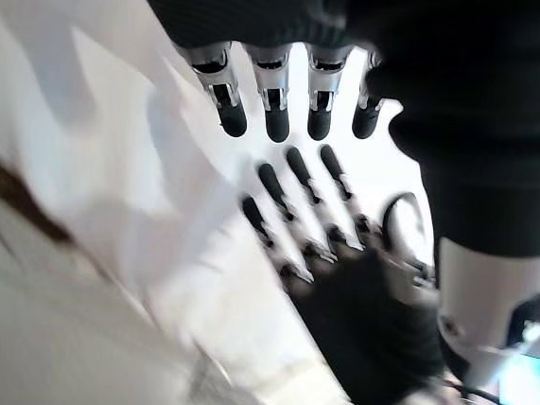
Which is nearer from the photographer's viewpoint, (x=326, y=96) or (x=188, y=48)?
(x=188, y=48)

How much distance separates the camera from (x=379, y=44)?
70 mm

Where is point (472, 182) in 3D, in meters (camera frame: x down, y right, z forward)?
(-0.005, 0.052, 0.074)

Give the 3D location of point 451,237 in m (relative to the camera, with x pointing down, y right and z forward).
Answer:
(0.012, 0.061, 0.097)

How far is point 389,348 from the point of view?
0.188m

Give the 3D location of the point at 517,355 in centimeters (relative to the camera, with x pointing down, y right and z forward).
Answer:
(6.5, 10.5, 11.9)

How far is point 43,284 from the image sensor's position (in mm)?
243

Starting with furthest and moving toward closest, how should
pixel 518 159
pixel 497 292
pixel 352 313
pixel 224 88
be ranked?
1. pixel 352 313
2. pixel 224 88
3. pixel 497 292
4. pixel 518 159

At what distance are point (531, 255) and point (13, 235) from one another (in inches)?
11.74

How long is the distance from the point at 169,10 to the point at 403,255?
0.180m

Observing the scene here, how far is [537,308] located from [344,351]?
127 millimetres

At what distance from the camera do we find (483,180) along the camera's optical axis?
70 mm

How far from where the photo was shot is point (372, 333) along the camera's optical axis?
0.637ft

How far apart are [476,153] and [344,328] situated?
0.167 m

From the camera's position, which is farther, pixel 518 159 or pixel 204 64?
pixel 204 64

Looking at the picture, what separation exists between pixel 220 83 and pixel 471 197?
112mm

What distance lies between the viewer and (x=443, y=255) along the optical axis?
0.107m

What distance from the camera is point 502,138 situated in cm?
6.4

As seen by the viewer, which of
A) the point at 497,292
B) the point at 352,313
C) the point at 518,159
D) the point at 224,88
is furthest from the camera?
the point at 352,313

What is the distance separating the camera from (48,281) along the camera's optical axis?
0.800 ft

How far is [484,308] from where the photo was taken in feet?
0.354

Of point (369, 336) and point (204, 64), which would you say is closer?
point (204, 64)

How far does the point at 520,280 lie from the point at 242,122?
0.150 metres
